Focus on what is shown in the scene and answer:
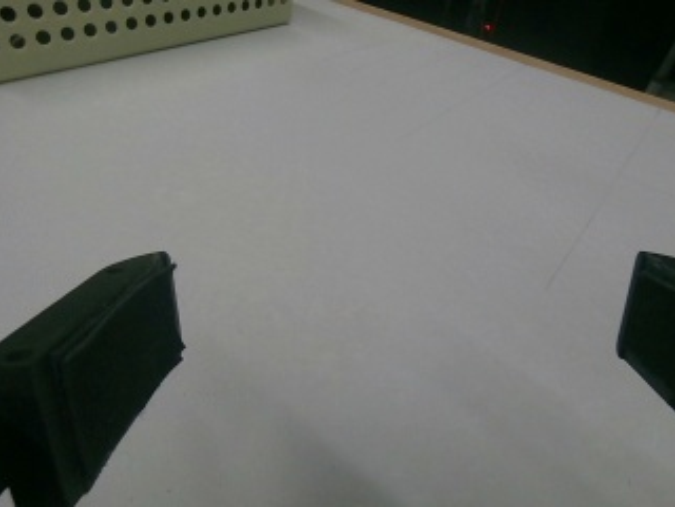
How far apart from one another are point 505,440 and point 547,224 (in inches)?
5.03

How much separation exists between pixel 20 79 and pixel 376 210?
9.93 inches

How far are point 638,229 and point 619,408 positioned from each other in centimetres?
12.3

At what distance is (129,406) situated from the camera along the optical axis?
75 millimetres

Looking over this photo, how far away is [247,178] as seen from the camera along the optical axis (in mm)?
239

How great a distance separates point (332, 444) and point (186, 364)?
55 millimetres

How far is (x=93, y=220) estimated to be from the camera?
20.5cm

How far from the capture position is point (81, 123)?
26.7 centimetres

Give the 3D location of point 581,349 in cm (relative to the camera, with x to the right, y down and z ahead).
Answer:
(9.4, 3.7, 17.1)

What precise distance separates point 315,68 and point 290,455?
30.7 cm

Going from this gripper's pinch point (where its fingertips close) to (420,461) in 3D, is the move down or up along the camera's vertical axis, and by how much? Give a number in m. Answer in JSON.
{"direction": "down", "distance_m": 0.055}

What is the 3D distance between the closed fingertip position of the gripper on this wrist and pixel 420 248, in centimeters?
10.0

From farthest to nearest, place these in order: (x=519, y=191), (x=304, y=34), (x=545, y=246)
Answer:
(x=304, y=34), (x=519, y=191), (x=545, y=246)

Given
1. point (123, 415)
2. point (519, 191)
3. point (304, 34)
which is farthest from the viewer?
point (304, 34)

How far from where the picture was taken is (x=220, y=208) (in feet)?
0.72

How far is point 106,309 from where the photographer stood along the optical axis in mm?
70

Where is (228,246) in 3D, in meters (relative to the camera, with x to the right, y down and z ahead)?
(-0.046, -0.003, 0.199)

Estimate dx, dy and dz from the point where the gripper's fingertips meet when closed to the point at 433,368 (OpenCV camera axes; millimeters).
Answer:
(19, 34, 48)

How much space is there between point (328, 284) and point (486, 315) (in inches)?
2.55

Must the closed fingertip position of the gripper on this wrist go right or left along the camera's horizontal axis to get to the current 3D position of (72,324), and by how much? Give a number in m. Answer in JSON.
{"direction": "left", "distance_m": 0.051}

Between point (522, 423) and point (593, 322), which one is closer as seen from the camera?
point (522, 423)

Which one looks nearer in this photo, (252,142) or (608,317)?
(608,317)

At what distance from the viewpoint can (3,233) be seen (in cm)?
19.5

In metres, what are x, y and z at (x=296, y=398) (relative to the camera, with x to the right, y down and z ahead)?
(-0.013, 0.046, 0.148)

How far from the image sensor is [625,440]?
0.14 metres

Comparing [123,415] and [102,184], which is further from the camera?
[102,184]

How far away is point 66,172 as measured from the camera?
0.23m
